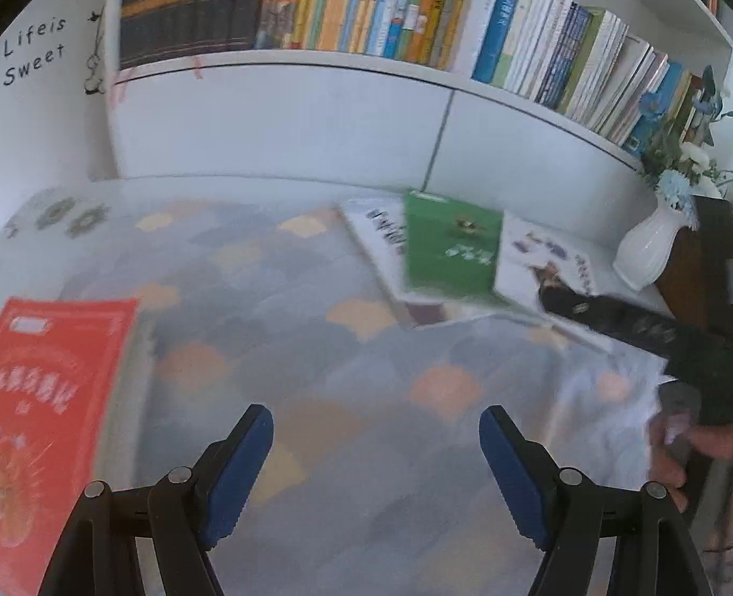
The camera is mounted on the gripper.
Which is nearer to us in this shot, the tabletop at (323,371) or pixel (401,519)? Answer: pixel (401,519)
Can you tell how far the green softcover book at (451,248) is from the camera, in centimetres? No need to be exact. Digits only. Answer: 36
Which of the two, the white ceramic vase at (649,244) or pixel (332,467), is further from the camera? Answer: white ceramic vase at (649,244)
Could you figure out which of pixel (246,591) and the white illustrated book at (546,254) is farther away? Answer: white illustrated book at (546,254)
which is deeper pixel (361,334) or pixel (538,99) Answer: pixel (538,99)
In this picture, how far from the camera is pixel (422,510), in centimetres? No need to be exact. Digits only. Answer: 17
